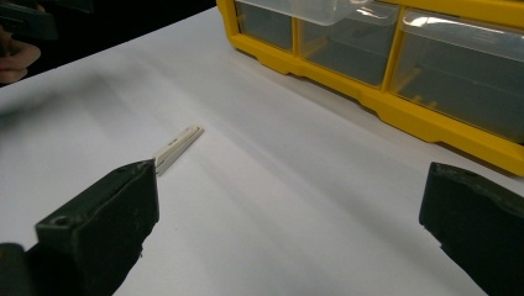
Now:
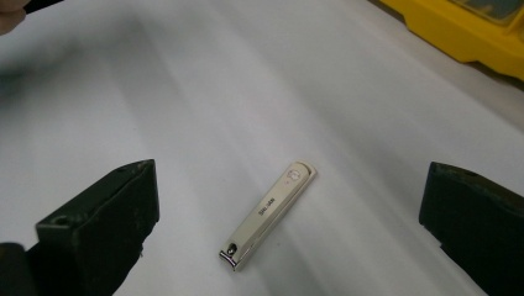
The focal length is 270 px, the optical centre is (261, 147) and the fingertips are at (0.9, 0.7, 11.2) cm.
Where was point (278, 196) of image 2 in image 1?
[179, 138]
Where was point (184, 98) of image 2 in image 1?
[133, 111]
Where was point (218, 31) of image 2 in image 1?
[152, 76]
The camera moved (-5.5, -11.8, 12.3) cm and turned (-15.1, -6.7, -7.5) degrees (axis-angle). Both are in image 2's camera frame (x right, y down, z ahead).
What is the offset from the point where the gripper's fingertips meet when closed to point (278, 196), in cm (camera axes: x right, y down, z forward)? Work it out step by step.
Same point in image 1: (179, 138)
Lens distortion: small
Corrected for the turn = (179, 138) rotated by (15.1, 6.7, 7.5) degrees = (216, 57)
Parallax in y = 57 - 196 = -139 px
Pixels from centre = 57 - 147 = -90 px
Depth = (focal length * move down - pixels from centre * move ahead) / parallax = (270 * (-11.8) - (-90) * 12.3) / (-139) = (-3186 - (-1107)) / (-139) = -2079 / (-139) = 15.0 cm
Right of the camera = (x - centre x) * depth / focal length = (278 - 261) * 15.0 / 270 = 0.9 cm
Down from the camera = (y - centre y) * depth / focal length = (196 - 147) * 15.0 / 270 = 2.7 cm
Offset = (right, down, depth) - fingertips = (0.9, 2.7, 15.0) - (0.9, 0.7, 11.2) = (0.0, 2.0, 3.8) cm
Is that point where the fingertips would close? no
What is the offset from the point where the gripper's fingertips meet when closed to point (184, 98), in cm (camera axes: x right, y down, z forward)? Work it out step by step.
Same point in image 1: (133, 111)
Lens distortion: small
Corrected for the turn = (133, 111) rotated by (15.1, 6.7, 7.5) degrees = (172, 22)
Parallax in y = 22 - 98 = -76 px
Pixels from centre = 22 - 147 = -125 px
Depth = (focal length * move down - pixels from centre * move ahead) / parallax = (270 * (-11.8) - (-125) * 12.3) / (-76) = (-3186 - (-1537.5)) / (-76) = -1648.5 / (-76) = 21.7 cm
Right of the camera = (x - centre x) * depth / focal length = (184 - 261) * 21.7 / 270 = -6.2 cm
Down from the camera = (y - centre y) * depth / focal length = (98 - 147) * 21.7 / 270 = -3.9 cm
Offset = (right, down, depth) - fingertips = (-6.2, -3.9, 21.7) - (0.9, 0.7, 11.2) = (-7.1, -4.6, 10.5) cm
Is that point where the fingertips would close? no
